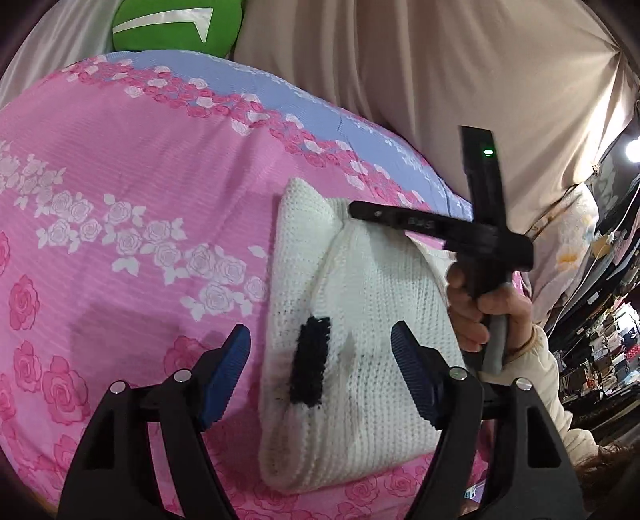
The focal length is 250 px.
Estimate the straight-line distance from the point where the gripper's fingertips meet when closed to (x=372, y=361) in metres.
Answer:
0.051

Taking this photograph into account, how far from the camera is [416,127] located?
57.8 cm

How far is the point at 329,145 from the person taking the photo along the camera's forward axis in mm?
396

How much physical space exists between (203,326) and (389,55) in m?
0.656

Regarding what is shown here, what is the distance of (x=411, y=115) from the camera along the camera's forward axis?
1.797 ft

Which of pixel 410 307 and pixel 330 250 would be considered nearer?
pixel 410 307

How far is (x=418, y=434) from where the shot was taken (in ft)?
0.385

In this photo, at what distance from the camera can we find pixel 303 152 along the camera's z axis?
334 millimetres

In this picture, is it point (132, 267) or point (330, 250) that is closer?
point (132, 267)

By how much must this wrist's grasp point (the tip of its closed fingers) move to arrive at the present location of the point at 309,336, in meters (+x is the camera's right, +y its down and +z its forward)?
(-0.006, 0.015, 0.023)

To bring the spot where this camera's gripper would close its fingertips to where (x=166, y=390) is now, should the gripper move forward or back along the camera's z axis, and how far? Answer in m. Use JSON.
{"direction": "back", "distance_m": 0.069}

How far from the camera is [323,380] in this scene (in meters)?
0.136

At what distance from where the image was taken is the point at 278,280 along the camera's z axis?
7.22 inches

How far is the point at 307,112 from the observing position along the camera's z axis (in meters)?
0.414

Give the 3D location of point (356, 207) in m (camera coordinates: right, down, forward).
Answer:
(0.035, -0.049, 0.225)

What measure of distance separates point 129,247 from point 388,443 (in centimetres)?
21.7

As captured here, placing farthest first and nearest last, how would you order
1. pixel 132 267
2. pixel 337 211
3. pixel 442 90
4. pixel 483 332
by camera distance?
pixel 442 90 > pixel 337 211 > pixel 483 332 > pixel 132 267

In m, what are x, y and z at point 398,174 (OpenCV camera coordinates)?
(0.172, -0.186, 0.492)

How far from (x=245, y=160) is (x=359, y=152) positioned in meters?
0.273

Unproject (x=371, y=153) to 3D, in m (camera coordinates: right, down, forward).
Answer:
(0.110, -0.223, 0.470)

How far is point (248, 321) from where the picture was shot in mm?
164

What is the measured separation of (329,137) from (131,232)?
1.250 ft

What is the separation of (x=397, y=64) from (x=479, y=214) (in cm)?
52.8

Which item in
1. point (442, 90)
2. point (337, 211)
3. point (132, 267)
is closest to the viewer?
point (132, 267)

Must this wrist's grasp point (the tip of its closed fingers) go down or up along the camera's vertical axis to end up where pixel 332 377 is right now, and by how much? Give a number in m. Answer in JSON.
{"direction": "down", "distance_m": 0.037}

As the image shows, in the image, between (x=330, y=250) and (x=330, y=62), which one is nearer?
(x=330, y=250)

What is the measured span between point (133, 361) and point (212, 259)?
0.096m
